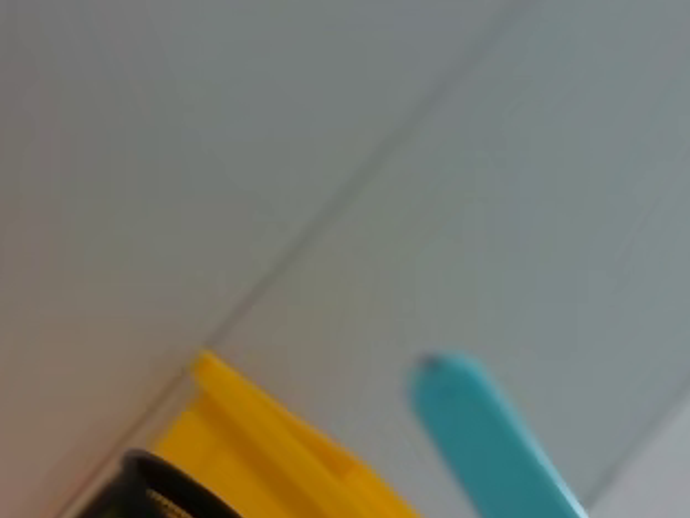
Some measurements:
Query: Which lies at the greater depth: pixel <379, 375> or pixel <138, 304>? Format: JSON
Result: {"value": "pixel <379, 375>"}
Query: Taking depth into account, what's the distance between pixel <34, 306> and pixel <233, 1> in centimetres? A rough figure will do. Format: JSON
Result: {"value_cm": 13}
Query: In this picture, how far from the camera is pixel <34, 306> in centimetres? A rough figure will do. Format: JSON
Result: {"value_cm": 50}
